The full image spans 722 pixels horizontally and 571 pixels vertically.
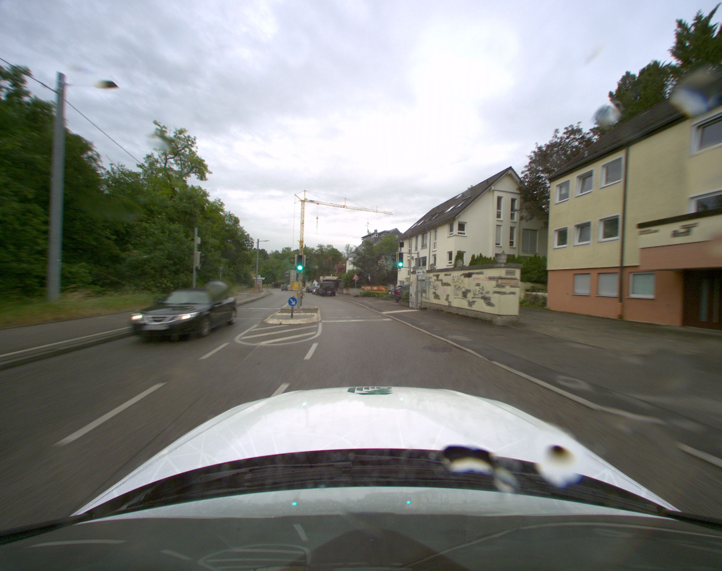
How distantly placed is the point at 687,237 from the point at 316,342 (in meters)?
12.4

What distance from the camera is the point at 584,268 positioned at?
46.7ft

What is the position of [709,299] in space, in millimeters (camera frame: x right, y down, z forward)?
(11989, 527, 9424)

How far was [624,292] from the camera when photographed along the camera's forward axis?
40.1 ft

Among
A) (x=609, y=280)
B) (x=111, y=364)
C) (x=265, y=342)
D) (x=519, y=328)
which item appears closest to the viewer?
(x=111, y=364)

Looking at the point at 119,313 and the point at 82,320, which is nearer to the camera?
the point at 82,320

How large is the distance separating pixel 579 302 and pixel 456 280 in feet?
24.2

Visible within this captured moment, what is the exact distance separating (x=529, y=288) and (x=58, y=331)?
80.0 feet

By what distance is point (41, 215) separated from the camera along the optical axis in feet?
41.2

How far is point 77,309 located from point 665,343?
18.7 metres

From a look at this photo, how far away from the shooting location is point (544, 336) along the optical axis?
756 centimetres

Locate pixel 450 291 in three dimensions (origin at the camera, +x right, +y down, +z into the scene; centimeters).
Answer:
(416, 36, 1333)

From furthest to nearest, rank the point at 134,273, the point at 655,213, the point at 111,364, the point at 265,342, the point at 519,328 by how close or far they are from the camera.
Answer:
the point at 134,273
the point at 655,213
the point at 519,328
the point at 265,342
the point at 111,364

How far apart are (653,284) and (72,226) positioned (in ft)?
99.7

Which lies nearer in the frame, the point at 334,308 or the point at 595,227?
the point at 595,227

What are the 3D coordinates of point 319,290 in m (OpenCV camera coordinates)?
(-7.28, 1.07, 42.41)

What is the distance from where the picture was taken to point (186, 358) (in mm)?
5695

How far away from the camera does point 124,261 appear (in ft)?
58.4

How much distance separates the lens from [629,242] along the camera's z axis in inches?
473

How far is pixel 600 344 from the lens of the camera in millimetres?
6695

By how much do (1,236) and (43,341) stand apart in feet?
18.7

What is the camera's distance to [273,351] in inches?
250

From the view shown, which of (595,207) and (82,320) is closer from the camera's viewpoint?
(82,320)
